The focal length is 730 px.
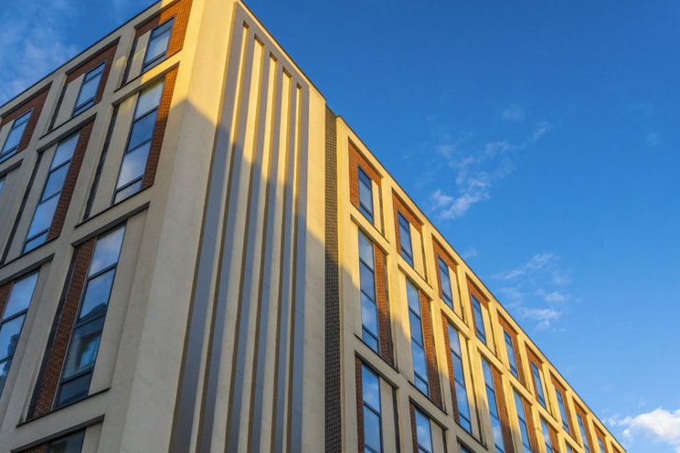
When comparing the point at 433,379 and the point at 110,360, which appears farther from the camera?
the point at 433,379

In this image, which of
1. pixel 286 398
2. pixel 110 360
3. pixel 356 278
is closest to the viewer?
pixel 110 360

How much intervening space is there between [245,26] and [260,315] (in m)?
11.1

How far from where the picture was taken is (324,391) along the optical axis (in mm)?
20736

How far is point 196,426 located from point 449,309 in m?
18.3

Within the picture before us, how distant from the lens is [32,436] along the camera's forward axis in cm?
1573

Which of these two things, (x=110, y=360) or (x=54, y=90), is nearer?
(x=110, y=360)

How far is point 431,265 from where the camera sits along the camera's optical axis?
3225cm

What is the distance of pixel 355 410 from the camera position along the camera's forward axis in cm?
2153

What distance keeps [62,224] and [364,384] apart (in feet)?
33.6

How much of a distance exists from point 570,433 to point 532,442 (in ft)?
27.2

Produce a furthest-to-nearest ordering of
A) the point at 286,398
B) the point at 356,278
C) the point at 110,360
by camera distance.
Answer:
the point at 356,278, the point at 286,398, the point at 110,360

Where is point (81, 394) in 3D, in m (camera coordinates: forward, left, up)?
(15.77, 5.61, -3.64)

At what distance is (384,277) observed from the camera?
90.4 ft

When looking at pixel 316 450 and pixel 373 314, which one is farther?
pixel 373 314

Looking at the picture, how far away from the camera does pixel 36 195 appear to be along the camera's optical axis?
22907mm

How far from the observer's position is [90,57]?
2676cm

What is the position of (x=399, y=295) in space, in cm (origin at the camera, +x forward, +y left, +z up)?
(2797, -228, -263)

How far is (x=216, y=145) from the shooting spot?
20.5 meters

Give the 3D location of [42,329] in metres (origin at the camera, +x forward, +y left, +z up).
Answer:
(17.98, 7.38, -2.55)

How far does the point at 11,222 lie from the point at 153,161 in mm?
6181

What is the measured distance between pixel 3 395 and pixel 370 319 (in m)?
12.0

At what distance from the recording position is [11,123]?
91.8 feet
